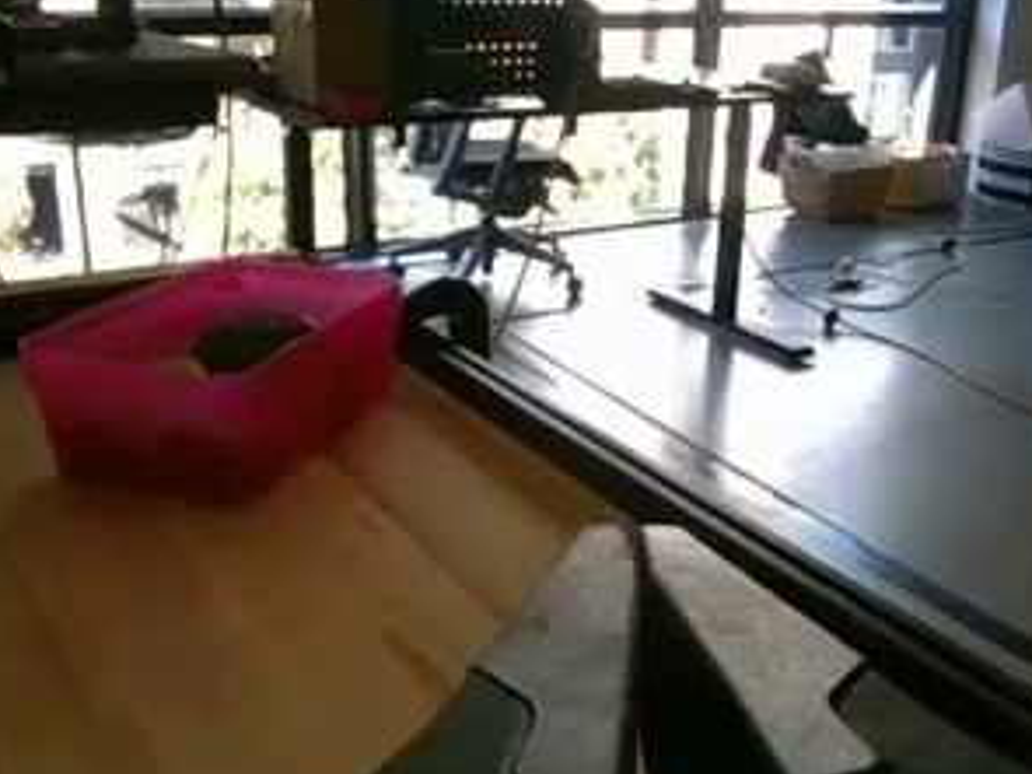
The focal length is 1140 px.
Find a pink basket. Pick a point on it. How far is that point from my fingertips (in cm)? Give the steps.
Where the fingertips would meet: pixel (652, 576), depth ≈ 10.9 cm
Pink basket: pixel (159, 429), depth ≈ 51.5 cm
Ahead = object depth − fingertip depth = 51.5 − 10.9 = 40.6 cm
Right of the fingertips ≈ -18.4 cm
Down from the fingertips ≈ 0.3 cm
Straight-line distance = √(ahead² + right² + down²) = √(40.6² + (-18.4)² + 0.3²) = 44.6 cm
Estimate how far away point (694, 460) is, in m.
2.730
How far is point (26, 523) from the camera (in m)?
0.500
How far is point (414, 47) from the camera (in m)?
2.453
